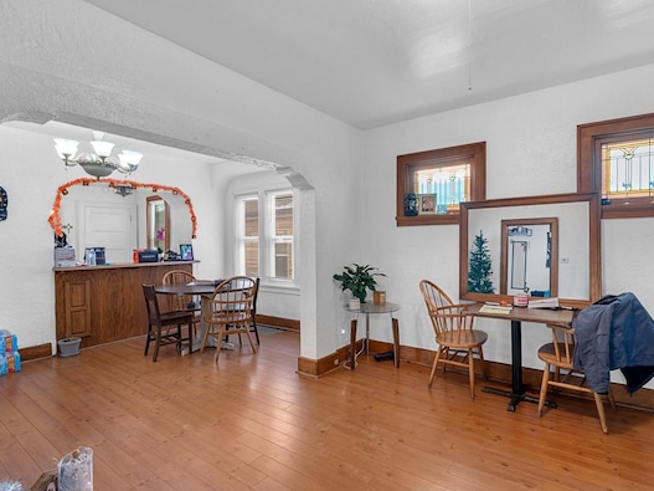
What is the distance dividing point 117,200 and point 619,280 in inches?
262

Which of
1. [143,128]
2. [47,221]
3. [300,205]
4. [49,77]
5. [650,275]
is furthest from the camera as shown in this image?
[47,221]

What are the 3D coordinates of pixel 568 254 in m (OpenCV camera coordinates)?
(2.09, 0.07, 3.02)

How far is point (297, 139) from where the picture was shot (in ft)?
11.1

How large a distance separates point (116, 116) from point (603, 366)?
3.39 metres

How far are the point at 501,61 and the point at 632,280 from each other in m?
2.02

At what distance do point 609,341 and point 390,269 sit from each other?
85.8 inches

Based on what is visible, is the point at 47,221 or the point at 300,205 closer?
the point at 300,205

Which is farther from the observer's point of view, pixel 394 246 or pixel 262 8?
pixel 394 246

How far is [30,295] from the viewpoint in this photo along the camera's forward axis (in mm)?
4320

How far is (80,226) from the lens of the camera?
5491mm

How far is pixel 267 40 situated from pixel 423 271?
266 cm

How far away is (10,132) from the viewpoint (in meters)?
4.21

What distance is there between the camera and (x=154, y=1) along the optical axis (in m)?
1.97

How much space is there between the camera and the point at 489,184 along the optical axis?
136 inches

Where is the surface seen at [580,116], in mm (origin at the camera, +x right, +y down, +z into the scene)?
(2157, -1098, 2961)

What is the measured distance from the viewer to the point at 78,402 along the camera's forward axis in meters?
3.16

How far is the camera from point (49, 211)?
4.51 meters

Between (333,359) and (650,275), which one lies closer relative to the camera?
(650,275)

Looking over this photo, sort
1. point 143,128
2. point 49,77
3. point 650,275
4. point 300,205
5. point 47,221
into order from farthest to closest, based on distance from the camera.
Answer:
point 47,221, point 300,205, point 650,275, point 143,128, point 49,77

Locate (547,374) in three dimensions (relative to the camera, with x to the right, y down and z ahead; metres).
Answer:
(1.71, 0.99, 2.71)

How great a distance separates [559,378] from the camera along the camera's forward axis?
3.00 metres

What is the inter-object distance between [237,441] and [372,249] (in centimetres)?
249
